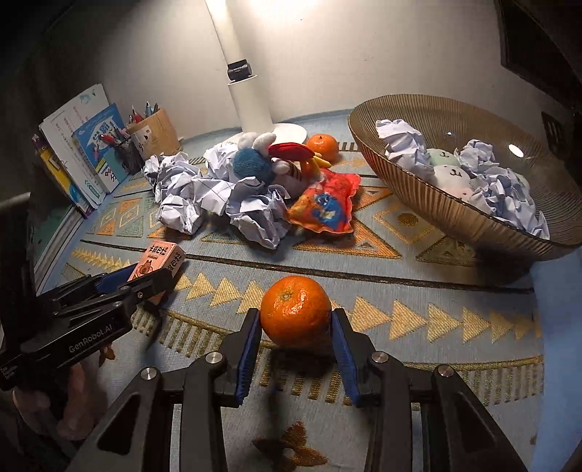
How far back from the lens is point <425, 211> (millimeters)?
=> It's 124 mm away.
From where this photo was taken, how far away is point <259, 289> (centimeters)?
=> It's roughly 16.8 cm from the lens.
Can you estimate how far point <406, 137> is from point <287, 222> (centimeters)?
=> Just about 12.9 cm.
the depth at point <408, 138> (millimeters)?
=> About 155 mm from the camera.
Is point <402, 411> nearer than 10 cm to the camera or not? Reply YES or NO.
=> YES
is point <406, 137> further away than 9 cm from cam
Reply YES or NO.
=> YES
